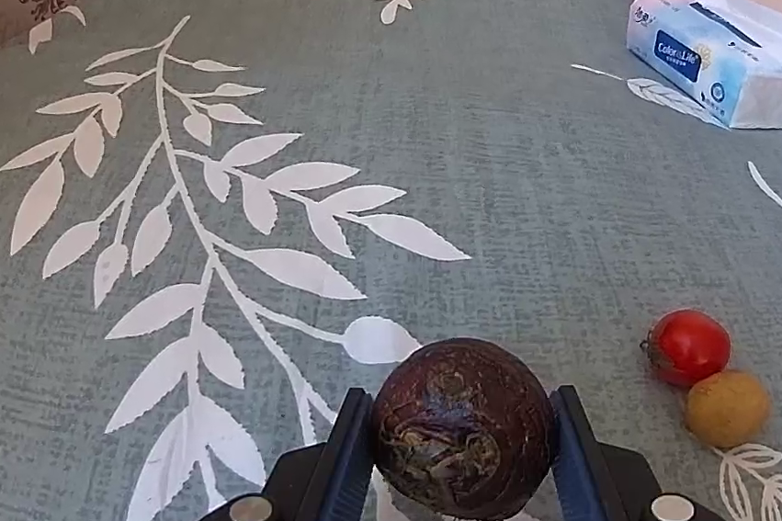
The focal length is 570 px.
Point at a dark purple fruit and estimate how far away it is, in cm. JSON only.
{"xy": [463, 429], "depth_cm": 10.0}
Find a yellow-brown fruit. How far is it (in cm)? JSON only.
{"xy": [727, 408], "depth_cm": 15.2}
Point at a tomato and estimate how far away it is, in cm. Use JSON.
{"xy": [690, 346], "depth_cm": 16.7}
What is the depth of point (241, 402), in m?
0.15
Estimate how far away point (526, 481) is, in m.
0.10
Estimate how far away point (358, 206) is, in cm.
21.9
